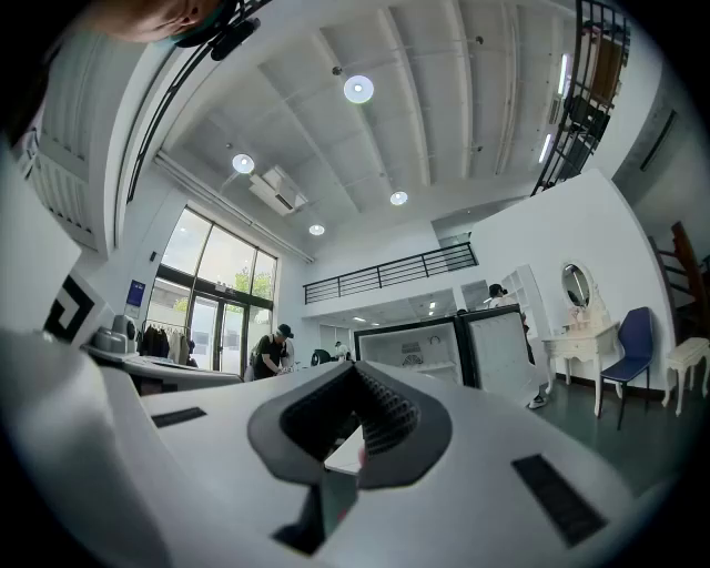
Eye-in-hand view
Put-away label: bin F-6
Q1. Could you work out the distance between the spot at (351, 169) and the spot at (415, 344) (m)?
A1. 5.15 meters

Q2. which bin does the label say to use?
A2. The label says bin F-6.

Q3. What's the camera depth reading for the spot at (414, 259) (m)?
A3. 5.05 meters

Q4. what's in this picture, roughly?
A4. A fisheye view from a gripper of a bright white high-ceilinged room with big windows, a railed upper level, a few people, and a vanity table with a blue chair.

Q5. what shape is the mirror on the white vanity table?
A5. Oval

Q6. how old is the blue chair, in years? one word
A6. Unknown

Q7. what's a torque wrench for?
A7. It tightens a bolt or nut to a set torque.

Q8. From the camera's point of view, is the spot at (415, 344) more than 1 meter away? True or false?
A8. false

